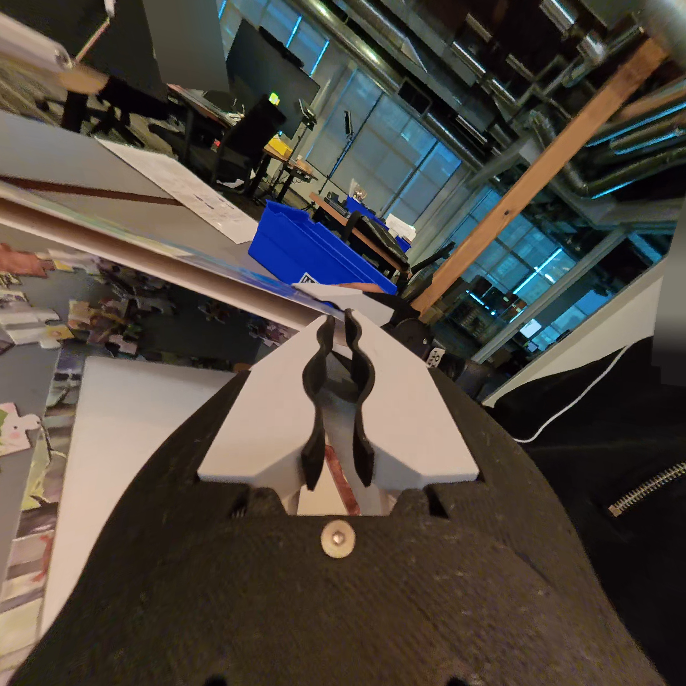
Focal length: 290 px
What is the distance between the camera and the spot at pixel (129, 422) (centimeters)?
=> About 19 centimeters.
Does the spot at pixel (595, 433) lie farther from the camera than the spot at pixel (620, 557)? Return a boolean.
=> true
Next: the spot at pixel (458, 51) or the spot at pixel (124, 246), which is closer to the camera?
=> Pretty sure it's the spot at pixel (124, 246).
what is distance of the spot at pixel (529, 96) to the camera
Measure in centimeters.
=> The camera is 330 centimeters from the spot at pixel (529, 96).
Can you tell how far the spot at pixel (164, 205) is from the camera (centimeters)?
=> Depth: 47 centimeters.
